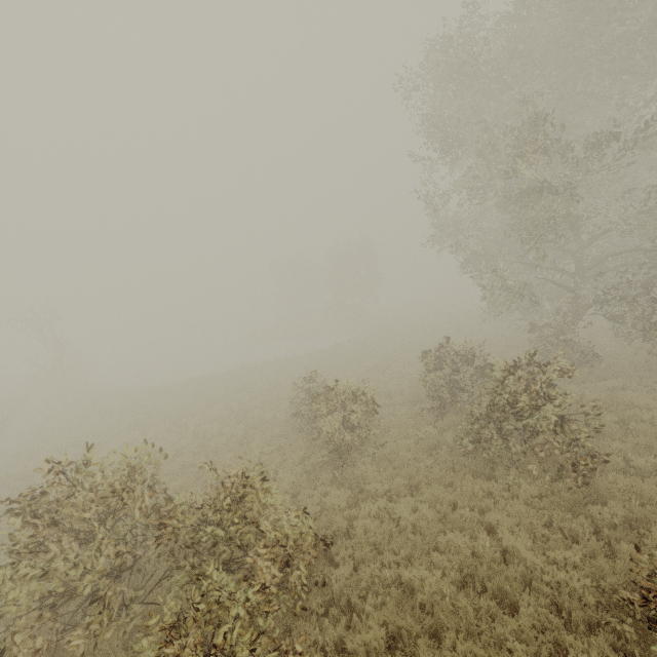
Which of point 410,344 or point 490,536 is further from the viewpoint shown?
point 410,344

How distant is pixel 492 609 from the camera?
17.1ft

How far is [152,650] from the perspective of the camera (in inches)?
148

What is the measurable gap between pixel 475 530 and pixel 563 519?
1829 millimetres

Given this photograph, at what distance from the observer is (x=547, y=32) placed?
13.1 meters

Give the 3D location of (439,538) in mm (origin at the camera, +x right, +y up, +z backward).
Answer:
(2207, -4159, -6508)

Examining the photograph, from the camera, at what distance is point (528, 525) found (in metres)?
6.68

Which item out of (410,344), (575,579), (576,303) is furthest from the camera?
(410,344)

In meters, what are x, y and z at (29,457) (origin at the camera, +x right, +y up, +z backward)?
(-13.74, -5.91, -15.08)

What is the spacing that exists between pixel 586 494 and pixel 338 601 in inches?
235

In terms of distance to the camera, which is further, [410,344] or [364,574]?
[410,344]

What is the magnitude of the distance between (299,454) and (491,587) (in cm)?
686

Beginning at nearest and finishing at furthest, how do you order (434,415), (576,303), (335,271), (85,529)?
(85,529) < (434,415) < (576,303) < (335,271)

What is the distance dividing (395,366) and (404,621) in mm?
14705

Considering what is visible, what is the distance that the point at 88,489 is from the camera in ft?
16.3

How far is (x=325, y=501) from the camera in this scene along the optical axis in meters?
8.20

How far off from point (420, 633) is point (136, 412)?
64.4 feet

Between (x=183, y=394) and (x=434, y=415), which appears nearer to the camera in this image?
(x=434, y=415)

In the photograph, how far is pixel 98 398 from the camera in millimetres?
25078

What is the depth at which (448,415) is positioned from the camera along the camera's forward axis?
39.8 feet

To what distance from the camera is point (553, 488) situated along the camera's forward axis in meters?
7.46

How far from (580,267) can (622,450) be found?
34.3ft
